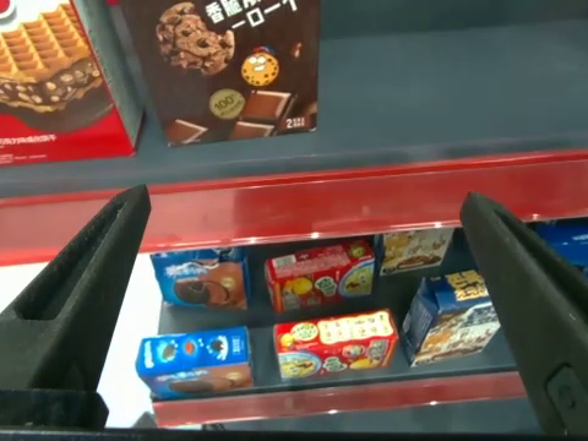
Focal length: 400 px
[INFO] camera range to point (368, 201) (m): 0.225
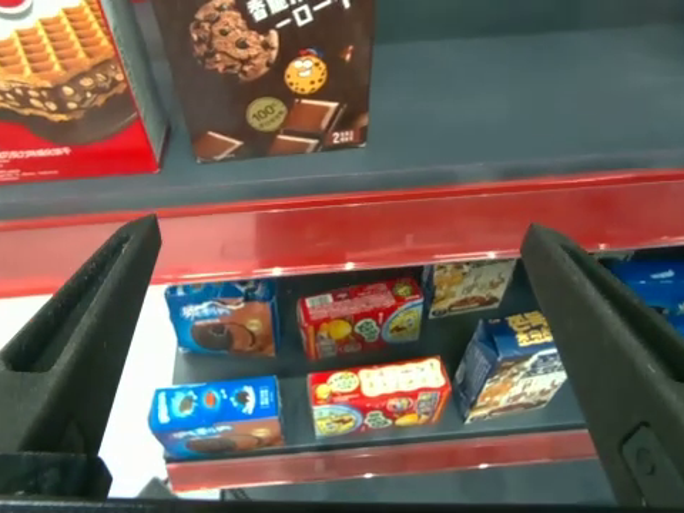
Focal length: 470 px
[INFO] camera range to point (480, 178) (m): 0.231
